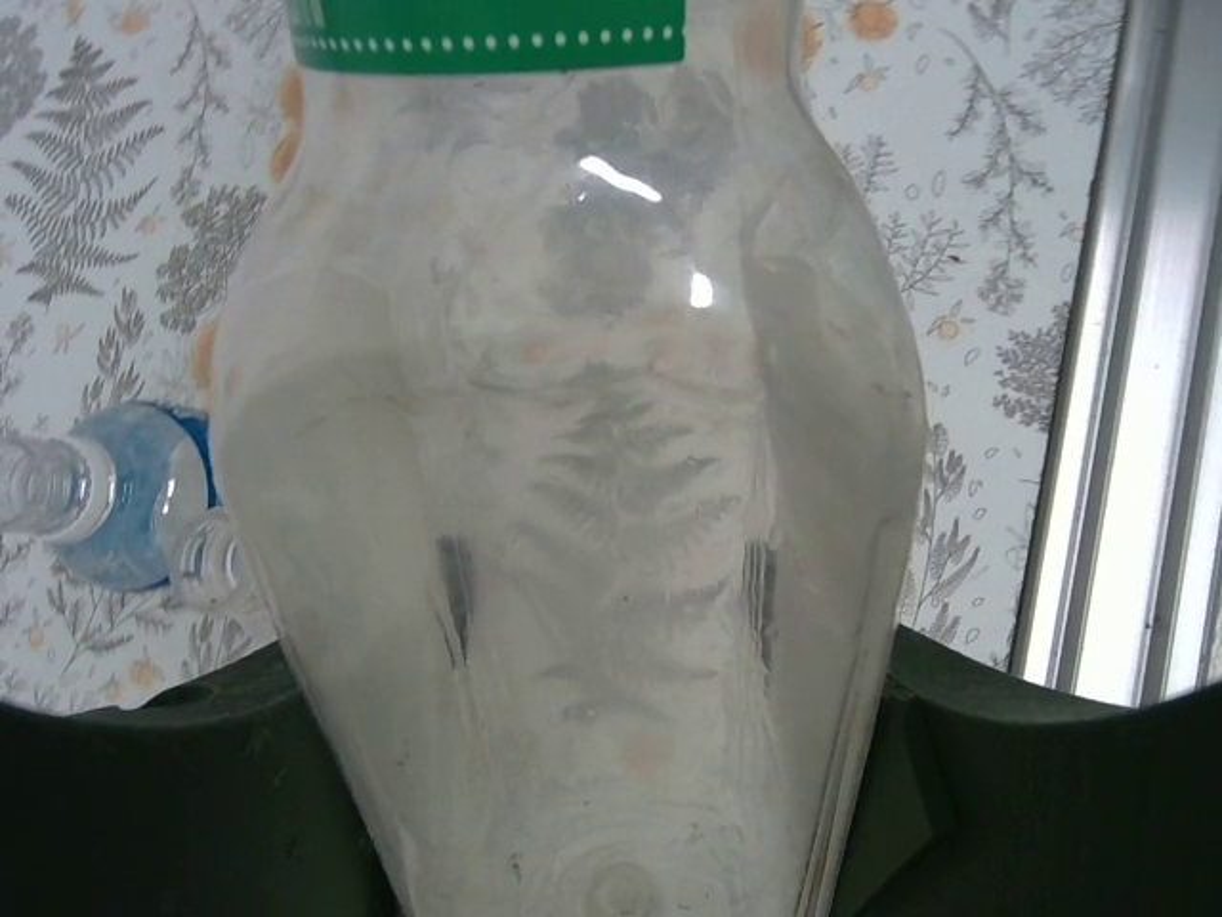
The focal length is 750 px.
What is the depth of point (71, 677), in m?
0.37
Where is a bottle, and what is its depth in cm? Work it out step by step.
Pixel: (111, 488)
Edge pixels: (107, 409), (107, 587)
Size in the image = 587 − 409 = 178 px
Real size ≈ 5.7 cm
Distance = focal length × real size / size in the image = 750 × 5.7 / 178 = 24.0 cm
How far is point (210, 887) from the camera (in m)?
0.06
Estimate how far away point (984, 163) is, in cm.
31.4
